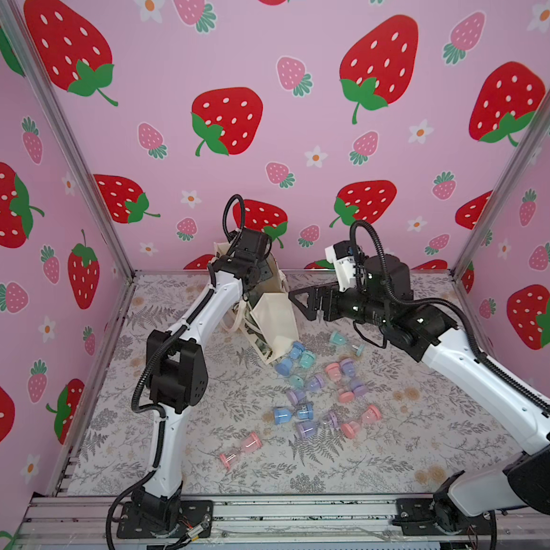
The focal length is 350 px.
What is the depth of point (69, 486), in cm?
80.4
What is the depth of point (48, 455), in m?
0.810
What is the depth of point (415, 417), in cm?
90.4
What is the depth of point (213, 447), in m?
0.859
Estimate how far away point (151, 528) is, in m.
0.688
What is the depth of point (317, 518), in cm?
76.5
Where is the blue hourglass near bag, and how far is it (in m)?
(297, 349), 1.010 m
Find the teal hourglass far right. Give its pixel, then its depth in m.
(359, 351), 0.996 m
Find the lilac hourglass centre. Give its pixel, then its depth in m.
(306, 429), 0.847 m
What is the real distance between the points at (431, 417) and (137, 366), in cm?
82.2
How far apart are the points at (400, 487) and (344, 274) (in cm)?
52.7
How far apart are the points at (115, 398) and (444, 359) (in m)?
0.829
